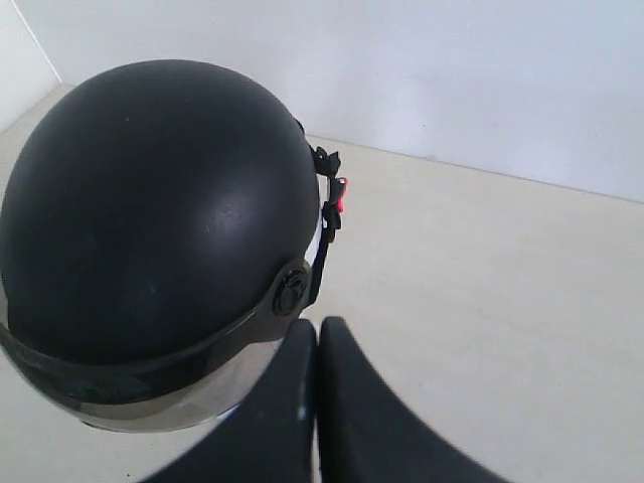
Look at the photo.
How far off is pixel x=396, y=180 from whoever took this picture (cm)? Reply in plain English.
76.8 centimetres or so.
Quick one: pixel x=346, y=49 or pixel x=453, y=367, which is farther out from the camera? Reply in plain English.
Pixel x=346, y=49, I'd say.
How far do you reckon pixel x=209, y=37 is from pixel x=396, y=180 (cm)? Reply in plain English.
Close to 36.7 centimetres.
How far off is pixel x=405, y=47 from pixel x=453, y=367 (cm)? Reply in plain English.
Straight line: 40.1 centimetres.
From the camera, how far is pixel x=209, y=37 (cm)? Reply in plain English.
It's roughly 77.8 centimetres from the lens.
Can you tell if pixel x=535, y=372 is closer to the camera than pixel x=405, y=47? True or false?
true
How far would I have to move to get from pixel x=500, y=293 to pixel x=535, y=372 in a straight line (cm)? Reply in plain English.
Best guess: 10.4 centimetres.
